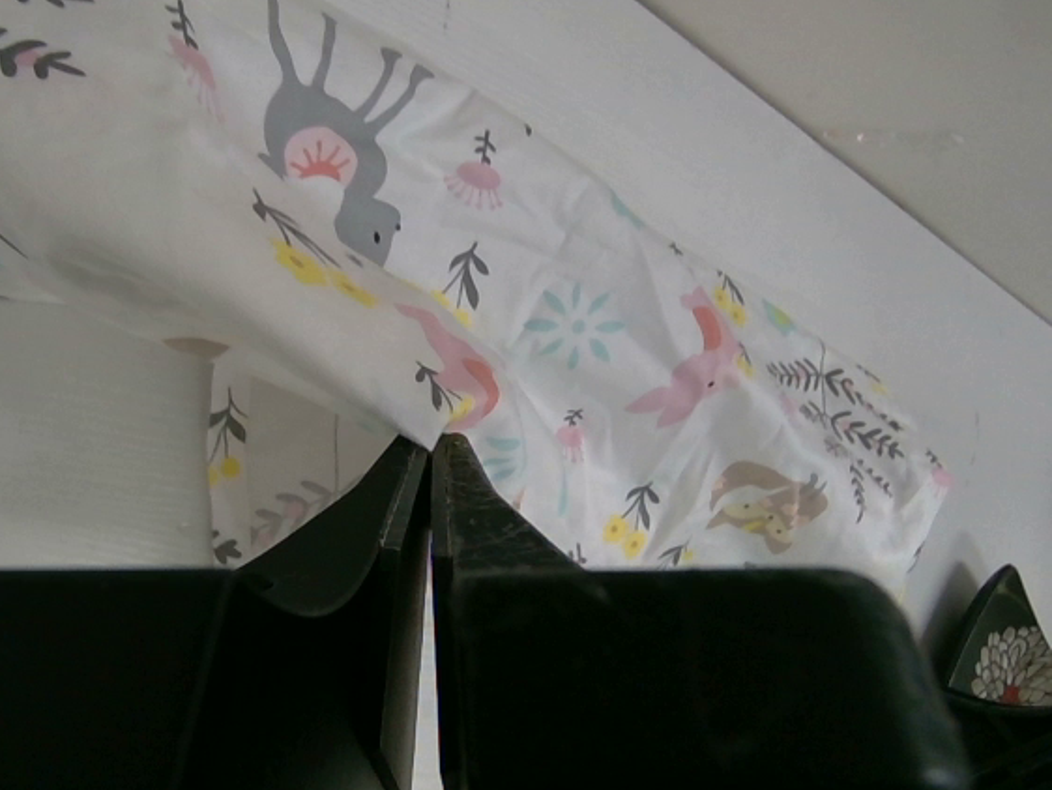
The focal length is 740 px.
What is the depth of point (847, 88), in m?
0.40
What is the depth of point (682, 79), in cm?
38.9
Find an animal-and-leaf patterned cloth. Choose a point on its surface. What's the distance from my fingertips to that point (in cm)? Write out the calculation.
Where the fingertips would meet: pixel (429, 444), depth ≈ 14.9 cm
Animal-and-leaf patterned cloth: pixel (609, 349), depth ≈ 32.3 cm
Ahead = object depth - fingertip depth = 32.3 - 14.9 = 17.4 cm
Right of the fingertips ≈ 7.2 cm
Down from the fingertips ≈ -2.3 cm
Straight-line distance = √(ahead² + right² + down²) = √(17.4² + 7.2² + (-2.3)²) = 19.0 cm
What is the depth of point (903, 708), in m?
0.03
